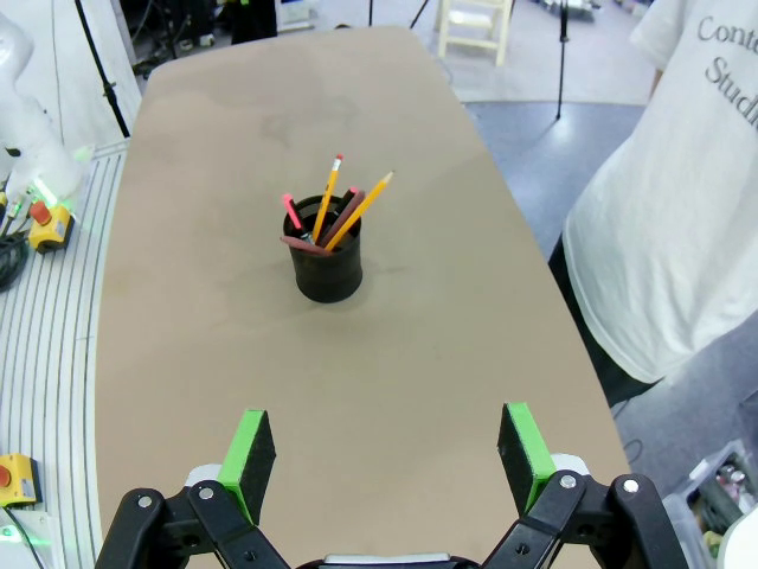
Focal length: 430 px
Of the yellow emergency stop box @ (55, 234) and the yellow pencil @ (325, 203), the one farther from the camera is the yellow emergency stop box.
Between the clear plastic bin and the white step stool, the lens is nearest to the clear plastic bin.
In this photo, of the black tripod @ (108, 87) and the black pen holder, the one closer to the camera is the black pen holder.
